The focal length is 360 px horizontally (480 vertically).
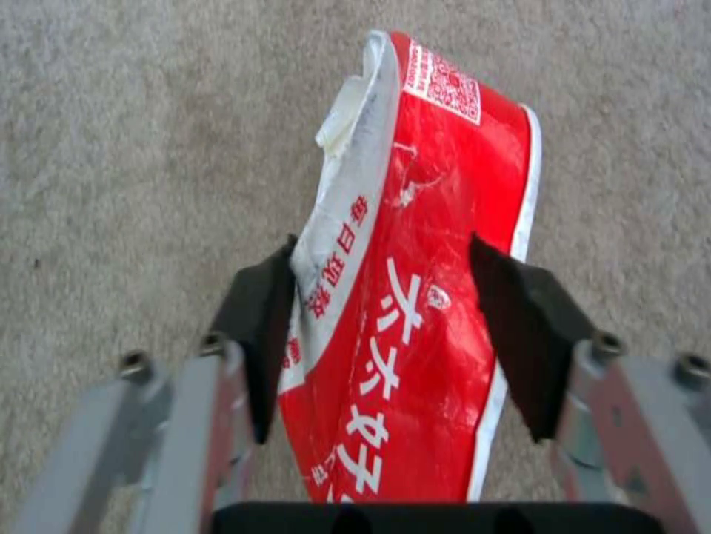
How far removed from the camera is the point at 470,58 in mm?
199

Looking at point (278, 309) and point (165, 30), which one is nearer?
point (278, 309)

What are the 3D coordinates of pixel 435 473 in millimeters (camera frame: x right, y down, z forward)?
(30, 58, 136)

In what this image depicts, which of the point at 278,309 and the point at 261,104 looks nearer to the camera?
the point at 278,309

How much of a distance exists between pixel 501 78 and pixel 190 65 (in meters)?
0.17

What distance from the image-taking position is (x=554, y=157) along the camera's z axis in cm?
18.5

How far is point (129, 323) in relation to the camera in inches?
6.96

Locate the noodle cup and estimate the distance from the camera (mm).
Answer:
[415, 297], 149 mm

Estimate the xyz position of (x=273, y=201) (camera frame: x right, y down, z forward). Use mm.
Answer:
(-43, -26, 187)

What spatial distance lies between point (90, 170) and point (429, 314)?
0.619ft

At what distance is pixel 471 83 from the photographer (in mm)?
169

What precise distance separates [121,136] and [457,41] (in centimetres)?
19.1

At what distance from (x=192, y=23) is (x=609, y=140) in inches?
9.31

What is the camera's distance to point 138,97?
0.20 m

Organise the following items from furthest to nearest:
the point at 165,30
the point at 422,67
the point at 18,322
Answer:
the point at 165,30
the point at 18,322
the point at 422,67

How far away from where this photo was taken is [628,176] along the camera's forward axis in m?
0.18

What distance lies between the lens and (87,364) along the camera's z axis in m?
0.17

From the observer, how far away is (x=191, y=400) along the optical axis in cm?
6.6
